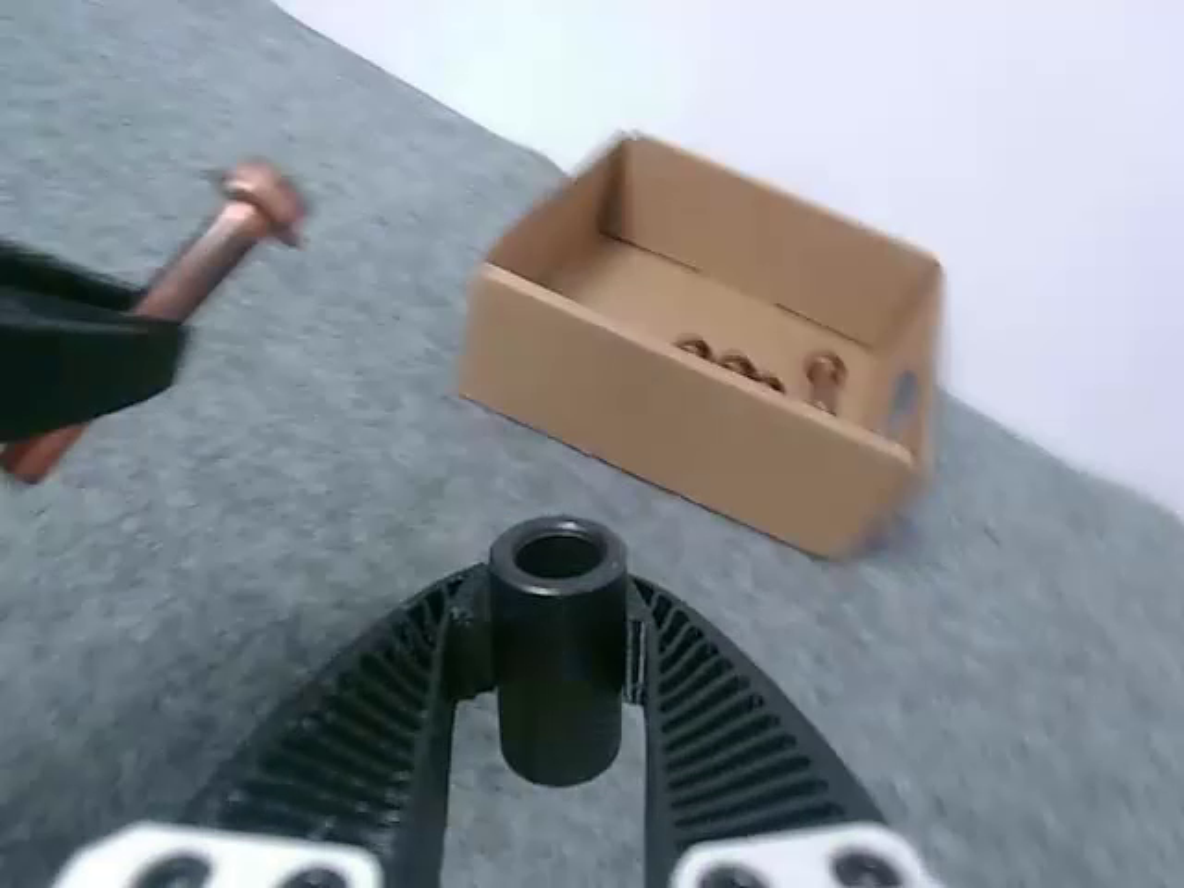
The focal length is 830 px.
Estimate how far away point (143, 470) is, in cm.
30.1
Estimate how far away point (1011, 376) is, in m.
0.46
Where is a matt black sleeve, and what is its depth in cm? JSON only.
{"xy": [559, 648], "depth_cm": 11.7}
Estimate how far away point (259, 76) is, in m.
0.53
